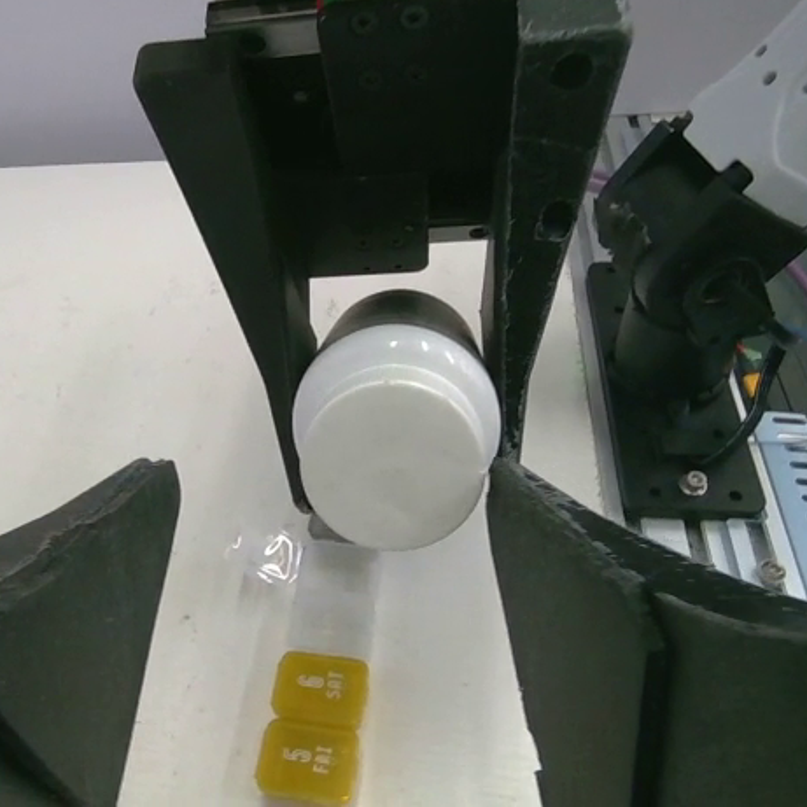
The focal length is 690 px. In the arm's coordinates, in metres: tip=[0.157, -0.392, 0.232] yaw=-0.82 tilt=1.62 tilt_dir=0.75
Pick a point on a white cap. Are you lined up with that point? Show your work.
White cap: at (394, 412)
Where the gripper would land if lowered vertically: (328, 476)
Offset right in the image ≈ 0.015 m
Offset up in the image ≈ 0.004 m
Image right, in the arm's axes = (cos(yaw), sin(yaw)) = (cos(-0.82), sin(-0.82)) = (0.682, -0.731)
Image up, in the arm's axes = (-sin(yaw), cos(yaw)) = (0.731, 0.682)
Move = offset right * image right + offset up * image up = 0.015 * (0.682, -0.731) + 0.004 * (0.731, 0.682) = (0.013, -0.008) m
New position = tip + move = (0.157, -0.392) + (0.013, -0.008) = (0.170, -0.400) m
Distance to move = sqrt(0.013^2 + (-0.008)^2) = 0.015 m
Lined up (within 0.02 m)? 0.015 < 0.02, so yes
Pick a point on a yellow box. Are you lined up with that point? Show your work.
Yellow box: at (310, 762)
Where the gripper would land if lowered vertically: (328, 476)
Offset right in the image ≈ -0.031 m
Offset up in the image ≈ -0.010 m
Image right, in the arm's axes = (cos(yaw), sin(yaw)) = (cos(-0.82), sin(-0.82)) = (0.682, -0.731)
Image up, in the arm's axes = (-sin(yaw), cos(yaw)) = (0.731, 0.682)
Move = offset right * image right + offset up * image up = -0.031 * (0.682, -0.731) + (-0.010) * (0.731, 0.682) = (-0.028, 0.016) m
New position = tip + move = (0.157, -0.392) + (-0.028, 0.016) = (0.129, -0.376) m
Distance to move = sqrt((-0.028)^2 + 0.016^2) = 0.032 m
Lined up (within 0.02 m)? 0.032 >= 0.02, so no
